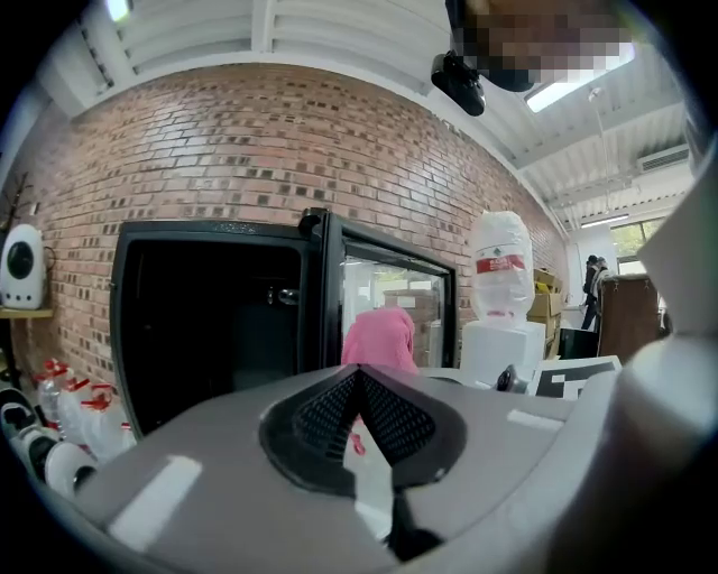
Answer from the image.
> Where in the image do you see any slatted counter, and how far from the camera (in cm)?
I'd need a view that shows the slatted counter, and this one doesn't.
> distance from point (x=434, y=307) to point (x=402, y=345), in cm?
About 29.7 centimetres apart.
> How far is point (x=293, y=229) from me, looking through this camera, in cm?
It's 23.3 centimetres away.
